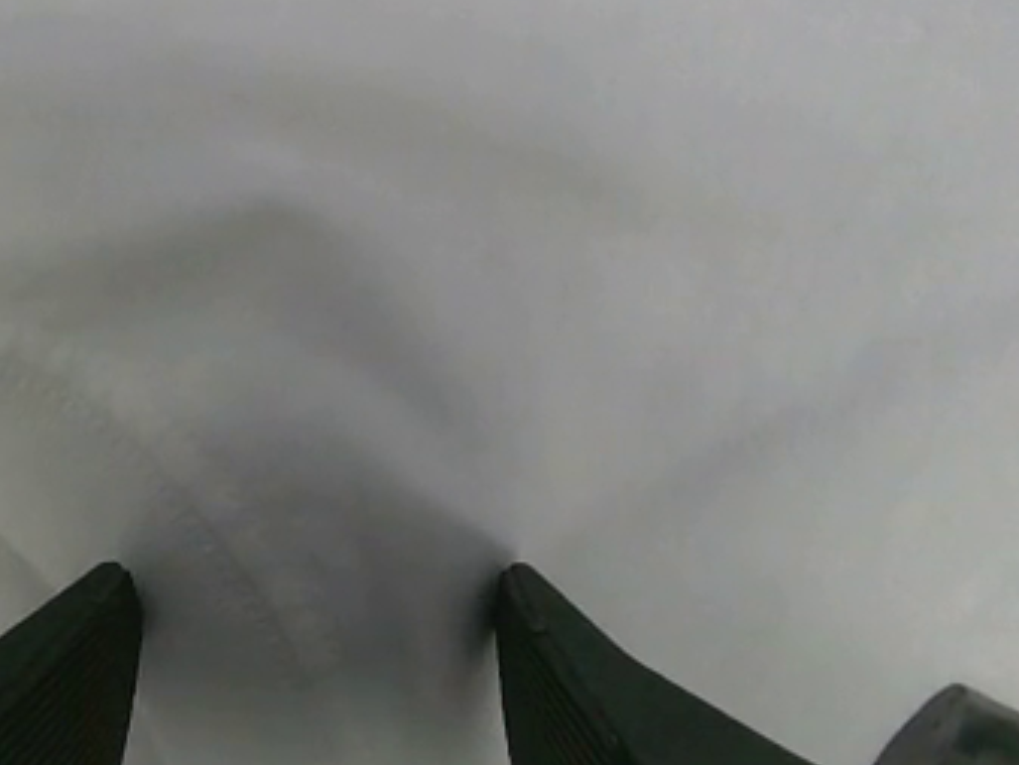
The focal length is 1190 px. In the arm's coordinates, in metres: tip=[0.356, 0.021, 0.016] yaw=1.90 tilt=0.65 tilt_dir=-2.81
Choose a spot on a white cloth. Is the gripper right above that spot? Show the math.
White cloth: at (591, 68)
Going straight down, the gripper lands at: (308, 589)
Gap right in the image ~ 0.033 m
Gap up in the image ~ 0.063 m
Image right, in the arm's axes = (cos(yaw), sin(yaw)) = (cos(1.90), sin(1.90)) = (-0.323, 0.946)
Image up, in the arm's axes = (-sin(yaw), cos(yaw)) = (-0.946, -0.323)
Move = gap right * image right + gap up * image up = 0.033 * (-0.323, 0.946) + 0.063 * (-0.946, -0.323) = (-0.070, 0.011) m
Target = tip + move = (0.356, 0.021) + (-0.070, 0.011) = (0.286, 0.032) m
Distance to move = sqrt((-0.070)**2 + 0.011**2) = 0.071 m
Lined up (within 0.02 m)? 0.071 >= 0.02, so no
